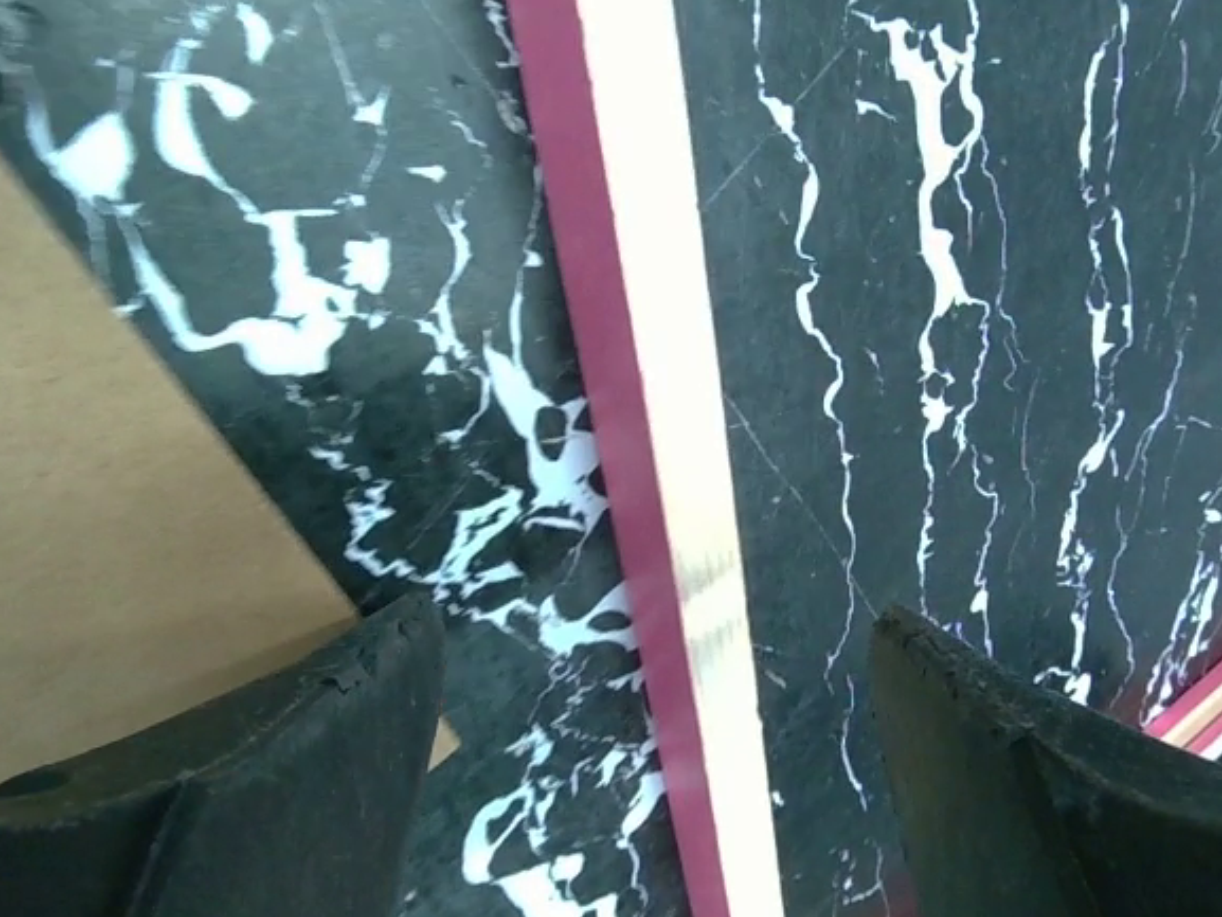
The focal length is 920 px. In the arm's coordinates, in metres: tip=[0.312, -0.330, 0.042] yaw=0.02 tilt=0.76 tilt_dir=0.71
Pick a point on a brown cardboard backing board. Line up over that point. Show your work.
Brown cardboard backing board: at (58, 579)
Going straight down, the gripper lands at: (571, 558)
Gap right in the image ≈ -0.077 m
Gap up in the image ≈ 0.021 m, ignoring height (the point only appears below the landing spot because of the viewpoint)
Image right, in the arm's axes = (cos(yaw), sin(yaw)) = (cos(0.02), sin(0.02)) = (1.000, 0.020)
Image up, in the arm's axes = (-sin(yaw), cos(yaw)) = (-0.020, 1.000)
Move = gap right × image right + gap up × image up = -0.077 × (1.000, 0.020) + 0.021 × (-0.020, 1.000) = (-0.077, 0.019) m
Target = tip + move = (0.312, -0.330) + (-0.077, 0.019) = (0.235, -0.311) m
Distance to move = √((-0.077)² + 0.019²) = 0.079 m
Lined up before moving (within 0.02 m)? 0.079 ≥ 0.02, so no
